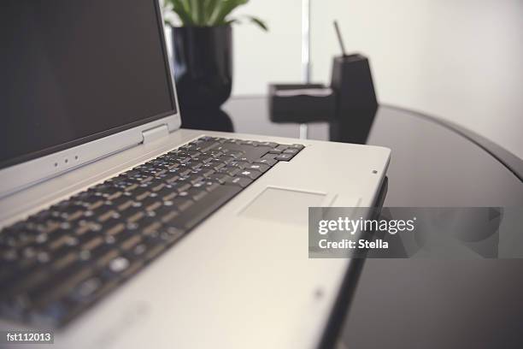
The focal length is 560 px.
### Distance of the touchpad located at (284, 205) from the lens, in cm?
46.8 cm

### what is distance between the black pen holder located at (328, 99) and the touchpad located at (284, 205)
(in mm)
397 mm

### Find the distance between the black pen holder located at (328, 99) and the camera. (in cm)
83.1 cm

